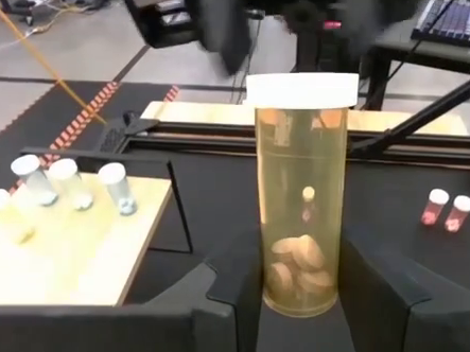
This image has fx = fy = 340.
(1) From the wrist camera's point of view, how high or low is the yellow bottle at (302, 198) relative to the gripper's aim?
Solution: 0.021 m up
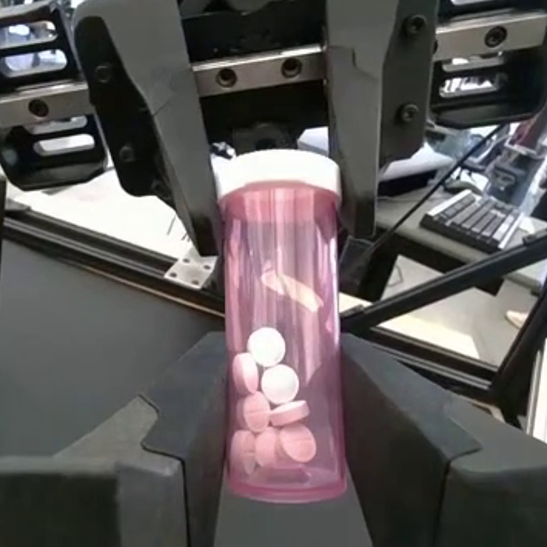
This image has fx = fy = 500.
(2) From the wrist camera's point of view, how high or low is the pink pill bottle at (282, 325) relative to the gripper's aim?
Solution: 0.014 m up
